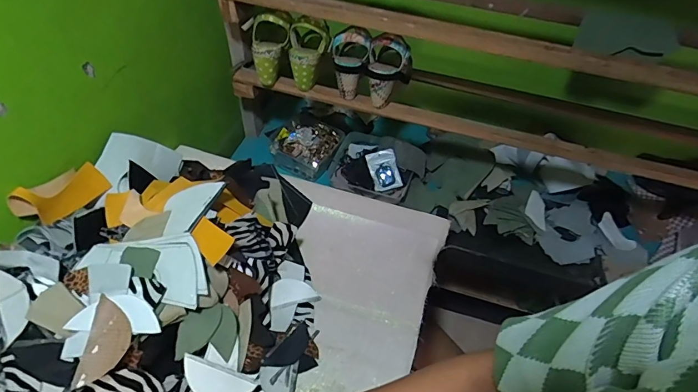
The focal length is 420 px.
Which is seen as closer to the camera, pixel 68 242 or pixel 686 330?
pixel 686 330

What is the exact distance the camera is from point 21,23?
55.2 cm

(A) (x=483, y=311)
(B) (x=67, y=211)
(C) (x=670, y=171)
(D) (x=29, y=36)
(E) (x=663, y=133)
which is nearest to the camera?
(D) (x=29, y=36)

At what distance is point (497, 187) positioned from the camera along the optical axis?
1.048m

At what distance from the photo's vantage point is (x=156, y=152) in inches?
30.56

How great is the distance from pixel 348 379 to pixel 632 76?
0.683 m

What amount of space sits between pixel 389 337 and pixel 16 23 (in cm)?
69.5

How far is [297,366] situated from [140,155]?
0.454 m

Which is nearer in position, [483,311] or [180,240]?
[180,240]

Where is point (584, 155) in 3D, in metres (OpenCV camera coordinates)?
(0.464, -0.079, 0.817)

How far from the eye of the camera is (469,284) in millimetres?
1268

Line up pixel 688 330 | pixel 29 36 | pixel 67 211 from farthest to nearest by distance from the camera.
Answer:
pixel 67 211 > pixel 29 36 > pixel 688 330

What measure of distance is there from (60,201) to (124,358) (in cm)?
27.2

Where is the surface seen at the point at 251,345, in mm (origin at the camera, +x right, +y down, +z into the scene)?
(-150, 231, 644)

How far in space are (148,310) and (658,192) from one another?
1.192 m

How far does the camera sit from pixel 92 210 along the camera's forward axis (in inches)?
26.19

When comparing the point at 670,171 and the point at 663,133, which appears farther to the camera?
the point at 663,133

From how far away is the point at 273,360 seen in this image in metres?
0.644

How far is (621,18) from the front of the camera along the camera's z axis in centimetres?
77.3

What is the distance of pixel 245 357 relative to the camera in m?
0.633

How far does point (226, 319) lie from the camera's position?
0.636m

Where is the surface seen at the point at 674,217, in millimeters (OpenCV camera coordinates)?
(802, 54, 1014)

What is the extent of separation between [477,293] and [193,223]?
0.954m
